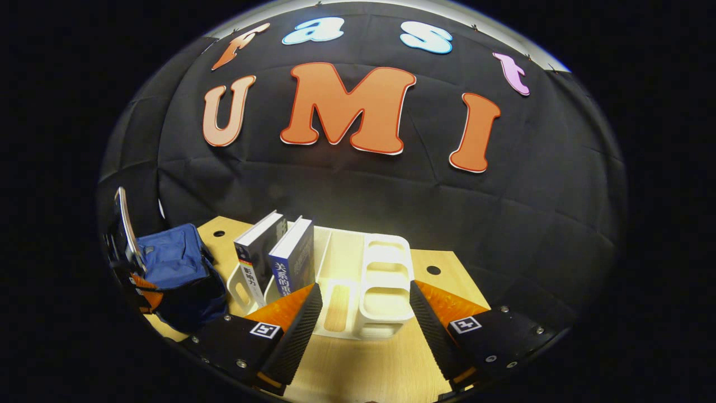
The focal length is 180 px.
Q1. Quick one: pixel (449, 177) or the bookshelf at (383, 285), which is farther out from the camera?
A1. pixel (449, 177)

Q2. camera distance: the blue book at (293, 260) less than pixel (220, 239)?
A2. yes

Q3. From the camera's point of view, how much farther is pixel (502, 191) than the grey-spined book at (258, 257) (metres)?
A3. 0.239 m

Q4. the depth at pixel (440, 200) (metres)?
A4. 0.501 m

